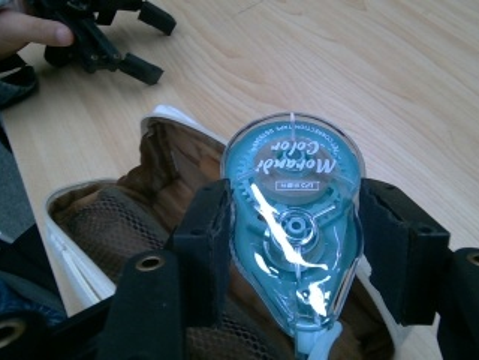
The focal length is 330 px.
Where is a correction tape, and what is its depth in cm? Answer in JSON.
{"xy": [292, 167], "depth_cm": 9.6}
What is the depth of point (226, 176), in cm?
9.8
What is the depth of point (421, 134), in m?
0.30
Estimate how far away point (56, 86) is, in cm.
37.4
